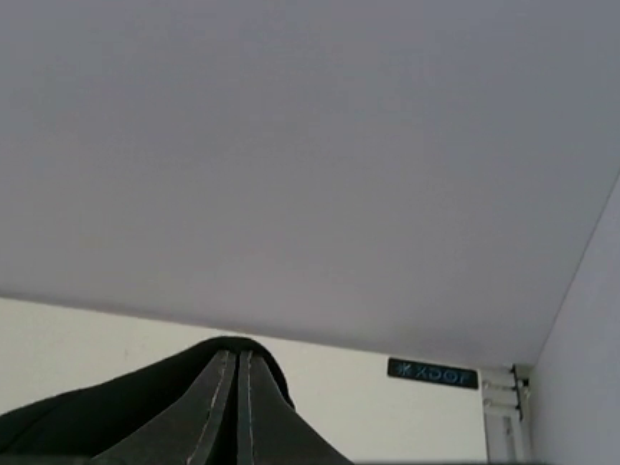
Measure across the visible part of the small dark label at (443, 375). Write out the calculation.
Real size ≈ 11.2 cm
Edges: (387, 367), (478, 380)
Apparent size = √((478 - 387)² + (380 - 367)²) = 92 px
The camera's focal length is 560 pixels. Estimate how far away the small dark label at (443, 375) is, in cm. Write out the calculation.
Distance from the camera = focal length × real size / apparent size = 560 × 11.2 / 92 = 68.2 cm
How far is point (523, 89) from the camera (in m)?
0.51
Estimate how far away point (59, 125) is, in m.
0.63
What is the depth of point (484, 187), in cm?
57.8
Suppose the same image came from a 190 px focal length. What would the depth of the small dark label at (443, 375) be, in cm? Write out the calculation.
Distance from the camera = focal length × real size / apparent size = 190 × 11.2 / 92 = 23.1 cm
